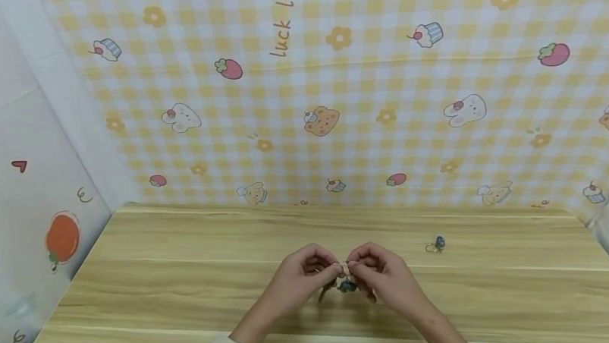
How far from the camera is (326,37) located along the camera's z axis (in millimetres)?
534

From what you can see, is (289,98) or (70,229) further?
(70,229)

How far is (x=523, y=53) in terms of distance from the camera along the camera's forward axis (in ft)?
1.833

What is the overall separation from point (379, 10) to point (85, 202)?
685 millimetres

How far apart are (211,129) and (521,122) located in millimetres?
558

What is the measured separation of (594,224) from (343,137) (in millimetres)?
529

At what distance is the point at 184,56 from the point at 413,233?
57.2cm

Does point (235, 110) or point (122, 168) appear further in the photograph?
point (122, 168)

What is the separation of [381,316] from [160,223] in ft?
1.595

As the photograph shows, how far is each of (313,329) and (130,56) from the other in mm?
575

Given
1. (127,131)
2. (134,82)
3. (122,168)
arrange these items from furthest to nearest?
(122,168) > (127,131) > (134,82)

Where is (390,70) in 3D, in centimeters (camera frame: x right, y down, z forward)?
(14.1, -18.5, 58.4)

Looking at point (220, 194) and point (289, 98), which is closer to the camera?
point (289, 98)

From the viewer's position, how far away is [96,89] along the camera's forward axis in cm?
59.2

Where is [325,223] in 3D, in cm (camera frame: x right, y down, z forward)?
(4.3, 12.2, 76.2)

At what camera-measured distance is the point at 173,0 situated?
48.7cm

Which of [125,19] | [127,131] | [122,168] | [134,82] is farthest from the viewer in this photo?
[122,168]

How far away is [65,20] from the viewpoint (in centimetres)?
50.9

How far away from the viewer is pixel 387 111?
63.9 centimetres

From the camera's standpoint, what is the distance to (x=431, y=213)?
2.589ft

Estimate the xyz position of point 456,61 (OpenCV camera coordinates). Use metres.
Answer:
(0.241, -0.196, 0.569)

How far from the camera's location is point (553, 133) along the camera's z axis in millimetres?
658

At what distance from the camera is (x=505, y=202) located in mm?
776
